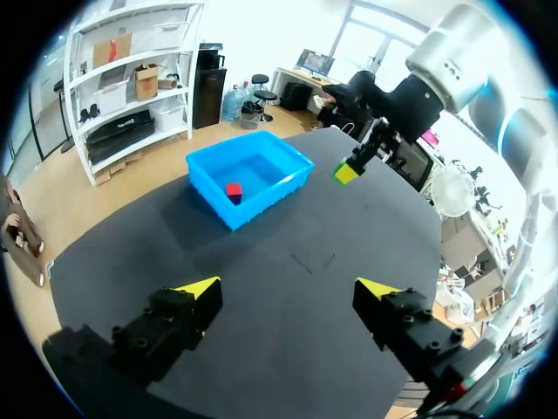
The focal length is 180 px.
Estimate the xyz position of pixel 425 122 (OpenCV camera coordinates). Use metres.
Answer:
(0.160, -0.105, 0.148)

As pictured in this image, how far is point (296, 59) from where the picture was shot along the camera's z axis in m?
2.109

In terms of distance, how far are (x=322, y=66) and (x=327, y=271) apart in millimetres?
2994

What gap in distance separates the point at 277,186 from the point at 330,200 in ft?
0.593

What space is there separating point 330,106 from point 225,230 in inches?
82.20

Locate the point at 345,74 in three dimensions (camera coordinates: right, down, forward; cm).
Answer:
(94.1, -224.2, 222.9)

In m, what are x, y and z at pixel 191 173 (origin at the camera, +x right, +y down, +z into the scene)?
(-0.191, -0.080, 0.324)

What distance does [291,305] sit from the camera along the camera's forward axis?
0.267 m

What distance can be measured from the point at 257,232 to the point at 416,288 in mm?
415

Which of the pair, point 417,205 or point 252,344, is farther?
point 417,205

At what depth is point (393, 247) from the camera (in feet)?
1.372

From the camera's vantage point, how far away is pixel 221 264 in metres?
0.276

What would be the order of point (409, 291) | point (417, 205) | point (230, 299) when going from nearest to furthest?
point (409, 291) → point (230, 299) → point (417, 205)

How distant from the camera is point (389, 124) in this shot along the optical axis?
0.172 m

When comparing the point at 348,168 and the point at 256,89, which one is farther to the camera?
the point at 256,89

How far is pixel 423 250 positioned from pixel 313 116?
295.8 cm

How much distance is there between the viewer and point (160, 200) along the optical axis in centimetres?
31.1

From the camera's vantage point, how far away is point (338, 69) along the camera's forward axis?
220.1 cm

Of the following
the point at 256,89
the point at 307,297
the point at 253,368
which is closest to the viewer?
the point at 253,368

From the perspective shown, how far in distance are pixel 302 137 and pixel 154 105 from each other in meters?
1.644

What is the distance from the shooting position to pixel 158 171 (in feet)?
3.991

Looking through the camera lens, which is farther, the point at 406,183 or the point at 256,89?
the point at 256,89

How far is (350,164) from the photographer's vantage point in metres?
0.231
